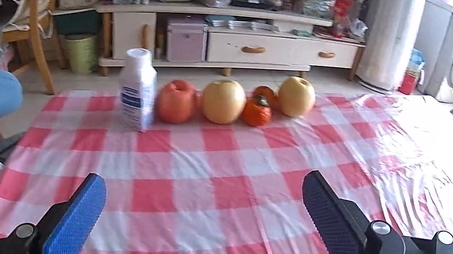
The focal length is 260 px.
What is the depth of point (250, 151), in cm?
41.9
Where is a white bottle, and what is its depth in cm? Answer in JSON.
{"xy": [138, 96], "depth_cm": 39.9}
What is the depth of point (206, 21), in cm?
150.0
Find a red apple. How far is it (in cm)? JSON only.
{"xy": [178, 101], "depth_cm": 43.6}
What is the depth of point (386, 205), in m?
0.320
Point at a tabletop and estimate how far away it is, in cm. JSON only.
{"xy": [205, 205], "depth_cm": 32.1}
